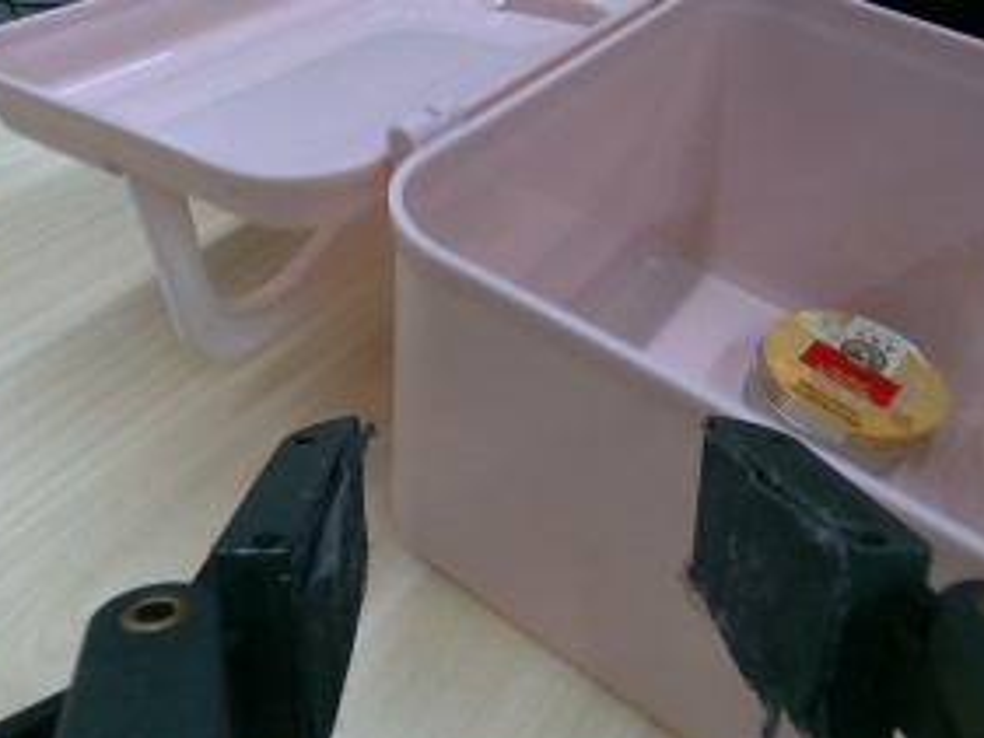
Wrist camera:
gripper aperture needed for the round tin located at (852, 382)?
7.0 cm
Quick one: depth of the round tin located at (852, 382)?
Around 28.8 cm.
